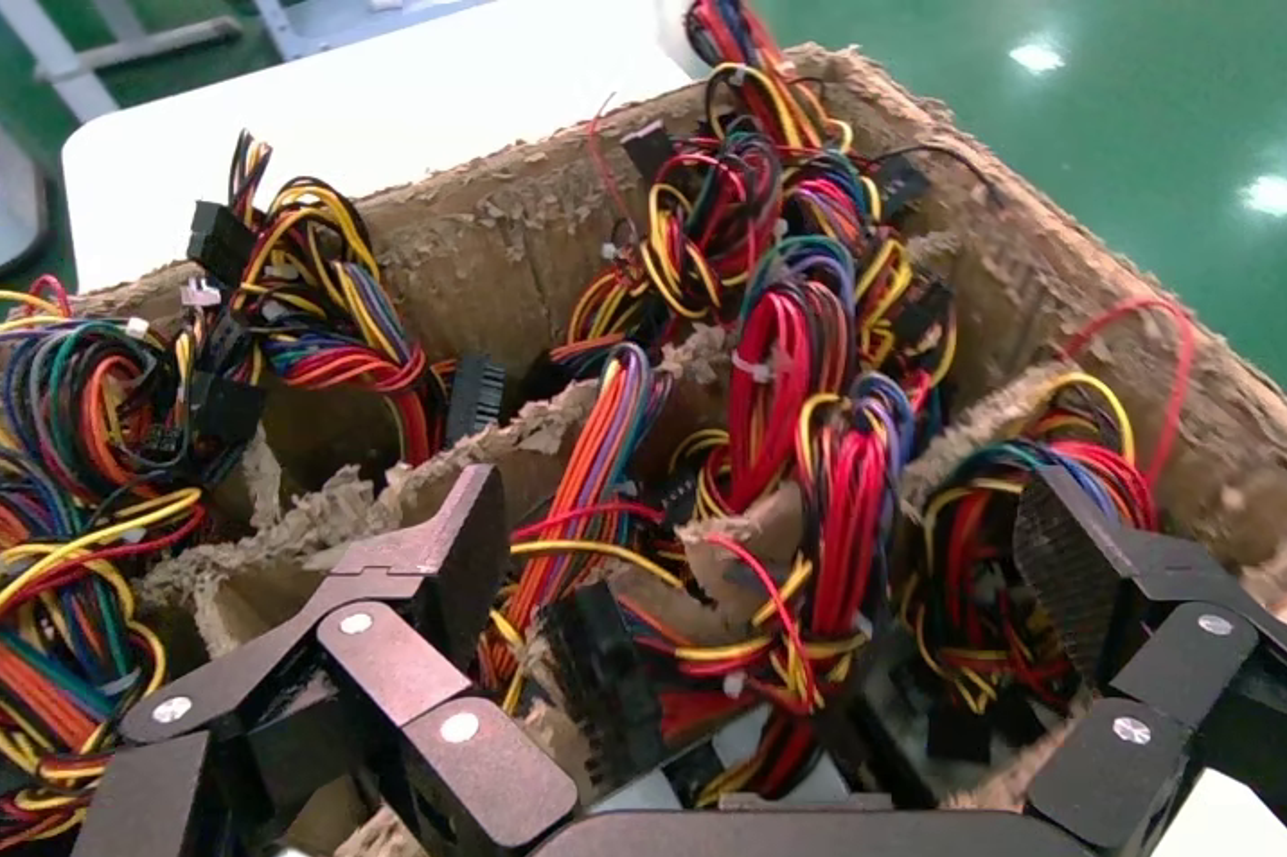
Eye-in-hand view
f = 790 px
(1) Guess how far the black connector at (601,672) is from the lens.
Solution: 21.0 cm
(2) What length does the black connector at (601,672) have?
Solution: 5.5 cm
